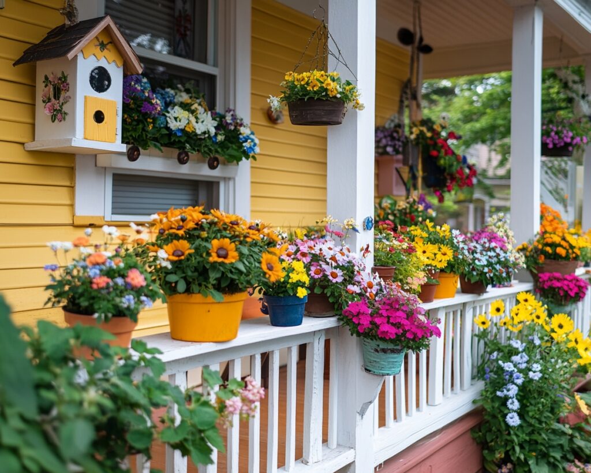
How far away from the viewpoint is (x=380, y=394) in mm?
3961

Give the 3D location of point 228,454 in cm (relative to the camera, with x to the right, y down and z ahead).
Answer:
(-22, 72, 210)

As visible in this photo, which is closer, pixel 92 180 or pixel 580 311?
pixel 92 180

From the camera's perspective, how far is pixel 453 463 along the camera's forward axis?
11.0ft

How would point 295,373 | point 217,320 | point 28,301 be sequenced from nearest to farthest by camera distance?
point 217,320 < point 295,373 < point 28,301

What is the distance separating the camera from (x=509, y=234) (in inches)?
159

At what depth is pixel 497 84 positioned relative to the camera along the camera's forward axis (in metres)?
18.2

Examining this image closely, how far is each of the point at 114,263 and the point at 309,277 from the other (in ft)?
3.20

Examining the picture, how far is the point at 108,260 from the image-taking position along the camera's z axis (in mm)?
1574

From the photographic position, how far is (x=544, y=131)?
5355mm

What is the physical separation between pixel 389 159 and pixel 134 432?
14.6 feet

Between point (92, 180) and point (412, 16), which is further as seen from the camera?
point (412, 16)

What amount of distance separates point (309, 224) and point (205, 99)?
4.64 feet

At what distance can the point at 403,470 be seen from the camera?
9.61 feet

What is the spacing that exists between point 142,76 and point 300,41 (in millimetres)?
1749

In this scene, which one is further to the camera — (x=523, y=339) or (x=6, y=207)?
(x=523, y=339)

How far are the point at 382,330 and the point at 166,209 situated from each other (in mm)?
1725

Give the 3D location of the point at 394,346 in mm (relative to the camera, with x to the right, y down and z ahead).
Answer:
(379, 420, 2432)

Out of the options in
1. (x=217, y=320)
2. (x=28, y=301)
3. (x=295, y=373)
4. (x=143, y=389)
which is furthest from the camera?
(x=28, y=301)

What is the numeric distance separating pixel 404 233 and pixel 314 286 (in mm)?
1122

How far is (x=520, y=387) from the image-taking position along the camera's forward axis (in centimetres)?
342

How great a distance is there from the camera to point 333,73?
2641 mm

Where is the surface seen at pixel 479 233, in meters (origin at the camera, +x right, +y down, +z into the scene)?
(1.08, -0.02, 3.73)
